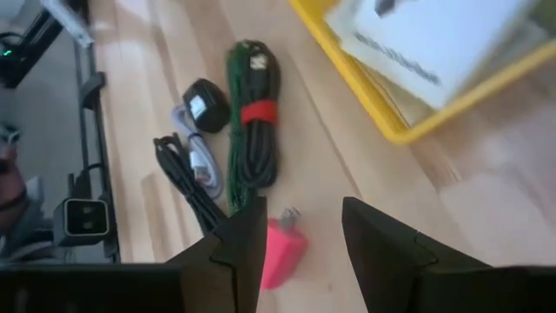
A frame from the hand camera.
Query: Report the distance the pink plug lies ahead of the fingertips along the gripper's heading. (Unit: millimeters) Roughly is fine. Reply in plain English.
Result: Close to 62 millimetres.
Query: To aim at the pink plug, where should the TCP go, across and up or down in millimeters? Roughly is fine. Reply in plain English.
Result: Jog 8 millimetres to the left and 70 millimetres down.
